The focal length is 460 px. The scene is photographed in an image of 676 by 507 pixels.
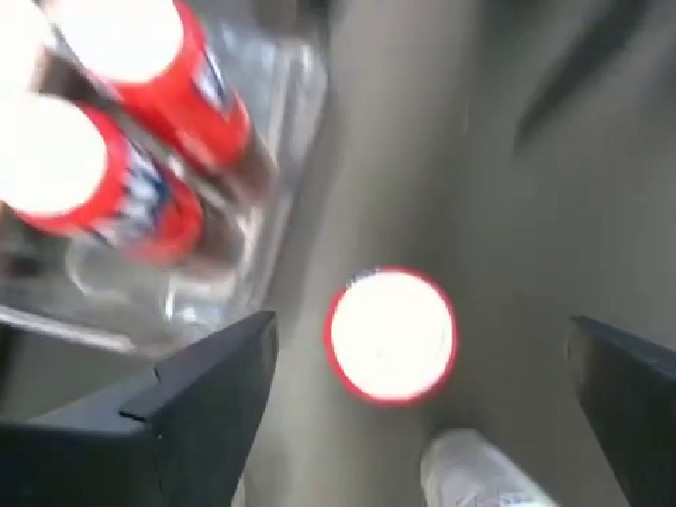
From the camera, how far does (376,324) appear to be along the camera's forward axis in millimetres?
206

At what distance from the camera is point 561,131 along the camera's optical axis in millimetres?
346

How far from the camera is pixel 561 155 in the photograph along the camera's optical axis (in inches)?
13.50

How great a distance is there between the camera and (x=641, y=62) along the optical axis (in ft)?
1.151

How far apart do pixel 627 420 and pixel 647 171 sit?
33.3cm

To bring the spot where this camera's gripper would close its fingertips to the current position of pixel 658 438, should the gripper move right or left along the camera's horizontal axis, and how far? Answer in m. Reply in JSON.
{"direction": "right", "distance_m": 0.033}

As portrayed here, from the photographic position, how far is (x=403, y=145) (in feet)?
1.164

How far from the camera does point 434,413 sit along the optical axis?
0.317 metres

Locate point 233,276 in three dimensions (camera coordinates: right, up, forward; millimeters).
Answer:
(-76, -17, 343)

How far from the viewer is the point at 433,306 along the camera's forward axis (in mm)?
206

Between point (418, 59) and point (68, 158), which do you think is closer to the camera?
point (68, 158)

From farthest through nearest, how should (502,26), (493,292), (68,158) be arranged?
(502,26), (493,292), (68,158)

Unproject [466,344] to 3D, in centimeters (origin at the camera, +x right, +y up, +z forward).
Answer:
(9.4, -6.6, 32.4)

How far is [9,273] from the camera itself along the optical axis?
0.350m

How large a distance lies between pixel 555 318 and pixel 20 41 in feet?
1.583

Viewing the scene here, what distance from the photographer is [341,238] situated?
1.133 ft

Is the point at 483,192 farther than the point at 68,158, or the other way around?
the point at 483,192

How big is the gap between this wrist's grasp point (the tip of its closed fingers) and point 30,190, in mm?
210

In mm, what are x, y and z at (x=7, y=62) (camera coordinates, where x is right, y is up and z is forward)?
(-269, 156, 399)

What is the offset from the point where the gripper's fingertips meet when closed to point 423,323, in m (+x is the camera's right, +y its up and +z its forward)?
(0.018, -0.012, 0.097)

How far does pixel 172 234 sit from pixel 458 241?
0.660 ft

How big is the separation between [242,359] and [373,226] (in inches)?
10.47

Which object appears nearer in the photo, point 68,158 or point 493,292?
point 68,158

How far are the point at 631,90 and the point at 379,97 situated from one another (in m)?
0.205

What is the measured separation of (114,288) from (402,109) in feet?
0.838

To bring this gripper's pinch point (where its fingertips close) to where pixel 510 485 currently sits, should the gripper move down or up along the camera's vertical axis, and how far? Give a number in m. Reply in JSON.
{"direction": "down", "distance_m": 0.081}

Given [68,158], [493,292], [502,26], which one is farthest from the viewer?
[502,26]
